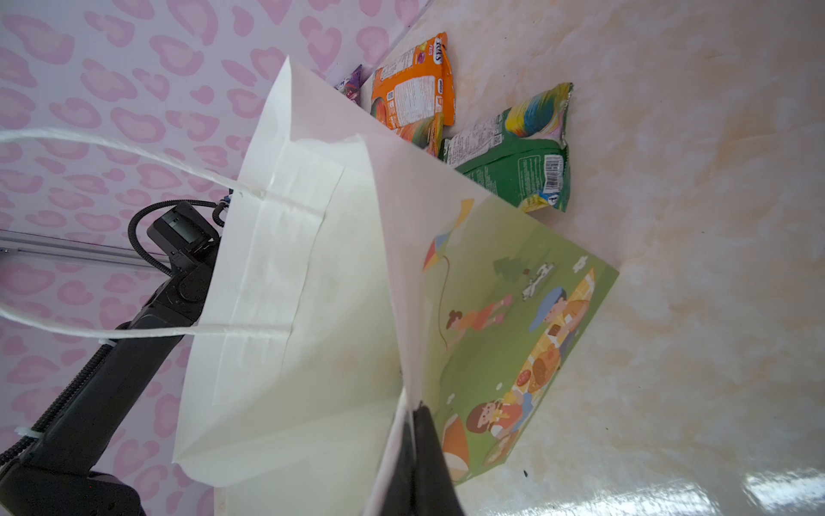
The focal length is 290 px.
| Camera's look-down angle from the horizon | 53° |
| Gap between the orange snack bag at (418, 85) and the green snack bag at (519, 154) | 4.0 centimeters |
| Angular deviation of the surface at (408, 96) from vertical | 66° |
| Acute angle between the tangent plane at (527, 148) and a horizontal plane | 14° |
